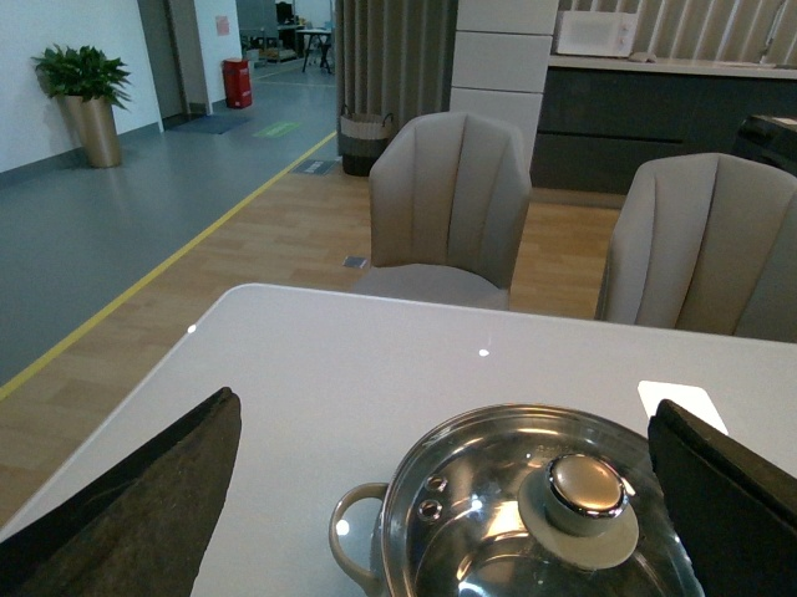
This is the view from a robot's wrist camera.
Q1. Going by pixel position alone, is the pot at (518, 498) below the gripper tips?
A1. yes

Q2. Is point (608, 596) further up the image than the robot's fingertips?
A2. no

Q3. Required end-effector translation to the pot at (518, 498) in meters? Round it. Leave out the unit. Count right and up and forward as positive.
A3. 0.07, -0.19, 0.13

